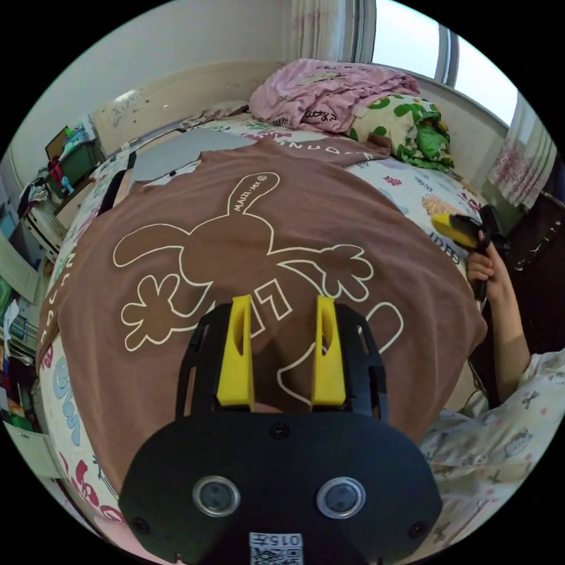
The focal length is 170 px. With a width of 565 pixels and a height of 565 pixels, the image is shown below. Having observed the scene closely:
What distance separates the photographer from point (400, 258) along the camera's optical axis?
268 millimetres

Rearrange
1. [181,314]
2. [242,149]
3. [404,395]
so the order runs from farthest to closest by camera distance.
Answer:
[242,149] → [181,314] → [404,395]

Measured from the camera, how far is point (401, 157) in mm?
626

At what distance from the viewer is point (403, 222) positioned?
0.315 metres

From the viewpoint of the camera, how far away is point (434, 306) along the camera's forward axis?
220 mm

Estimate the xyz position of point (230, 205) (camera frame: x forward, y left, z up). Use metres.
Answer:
(0.343, 0.110, 0.164)

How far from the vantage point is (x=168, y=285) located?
247 millimetres

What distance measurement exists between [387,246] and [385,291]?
96mm

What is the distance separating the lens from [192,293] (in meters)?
0.240

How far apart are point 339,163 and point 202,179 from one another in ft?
1.383

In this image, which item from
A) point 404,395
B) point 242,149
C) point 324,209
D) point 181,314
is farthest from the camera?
point 242,149

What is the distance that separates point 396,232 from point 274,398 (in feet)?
1.173

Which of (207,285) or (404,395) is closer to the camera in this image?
(404,395)

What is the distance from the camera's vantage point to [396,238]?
29.3cm

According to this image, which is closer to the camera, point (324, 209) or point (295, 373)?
point (295, 373)

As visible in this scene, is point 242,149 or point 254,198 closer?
point 254,198

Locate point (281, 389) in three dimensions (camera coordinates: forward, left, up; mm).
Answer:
(178, 1, -122)

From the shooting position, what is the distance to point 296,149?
0.547m

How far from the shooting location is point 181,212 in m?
0.343

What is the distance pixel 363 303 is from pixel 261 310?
0.143 meters

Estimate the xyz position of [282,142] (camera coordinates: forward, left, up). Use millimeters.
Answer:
(619, 0, 605)

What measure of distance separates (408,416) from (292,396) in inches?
6.34

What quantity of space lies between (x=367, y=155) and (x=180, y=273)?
2.472ft
